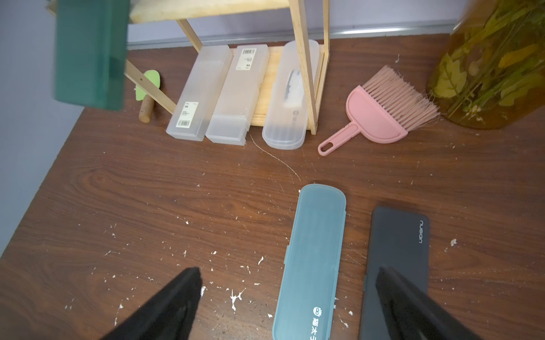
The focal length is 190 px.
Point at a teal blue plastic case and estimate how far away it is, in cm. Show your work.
Location: (303, 316)
Edges: (284, 260), (338, 268)
Apparent size = √((338 − 284)² + (268 − 260)²) = 55 px
Real size ≈ 7.7 cm
Depth = focal length × real size / apparent size = 190 × 7.7 / 55 = 26.6 cm
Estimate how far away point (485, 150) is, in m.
0.29
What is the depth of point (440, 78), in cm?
30.8
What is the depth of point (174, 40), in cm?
54.5
